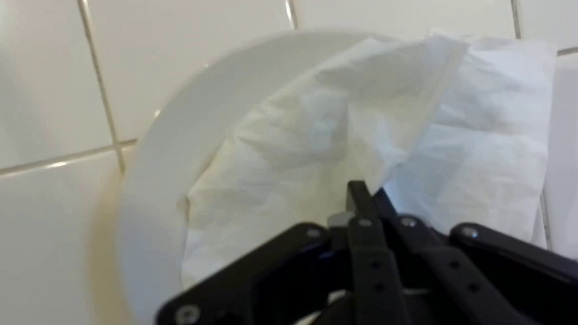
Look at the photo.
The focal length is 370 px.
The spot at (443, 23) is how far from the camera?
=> Depth: 19.2cm.
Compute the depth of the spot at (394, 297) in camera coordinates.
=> 8.4cm.
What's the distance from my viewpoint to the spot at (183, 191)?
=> It's about 20.6cm away.
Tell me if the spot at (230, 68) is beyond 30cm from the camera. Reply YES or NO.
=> NO
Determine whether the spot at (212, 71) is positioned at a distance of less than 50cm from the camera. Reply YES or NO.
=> YES
